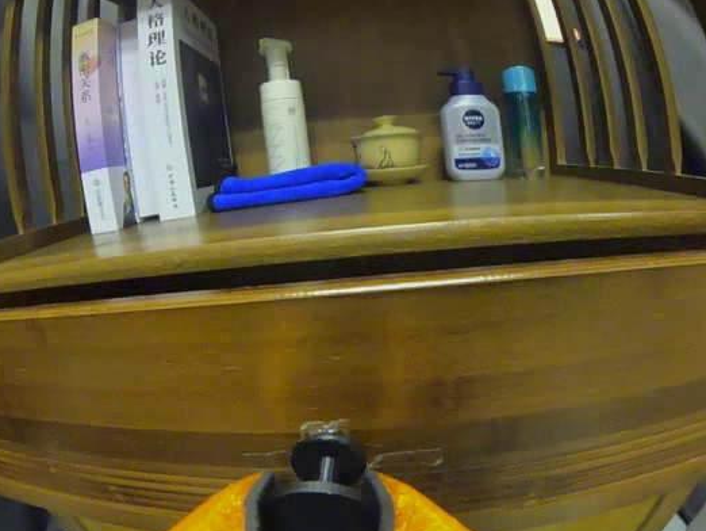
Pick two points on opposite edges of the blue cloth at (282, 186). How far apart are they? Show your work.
Actual size ≈ 13.1 cm
Opposite edges: (211, 197), (364, 175)
Apparent size = sqrt((364 - 211)^2 + (197 - 175)^2) = 155 px
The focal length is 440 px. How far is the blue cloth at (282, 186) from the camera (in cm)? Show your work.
Depth = focal length * actual size / apparent size = 440 * 13.1 / 155 = 37.2 cm
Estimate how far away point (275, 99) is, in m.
0.381
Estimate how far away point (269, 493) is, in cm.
12.2
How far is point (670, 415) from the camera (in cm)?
14.3
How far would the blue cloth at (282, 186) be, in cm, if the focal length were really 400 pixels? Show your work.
Depth = focal length * actual size / apparent size = 400 * 13.1 / 155 = 33.8 cm
